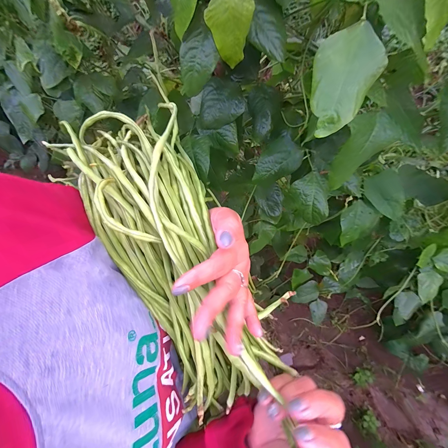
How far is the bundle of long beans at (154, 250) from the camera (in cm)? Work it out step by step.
Edges: (96, 113), (228, 411)
True span: about 39.8 cm
Apparent span = sqrt((228 - 96)^2 + (411 - 113)^2) = 326 px
Focal length: about 230 px
Distance from the camera = focal length * true span / apparent span = 230 * 39.8 / 326 = 28.1 cm
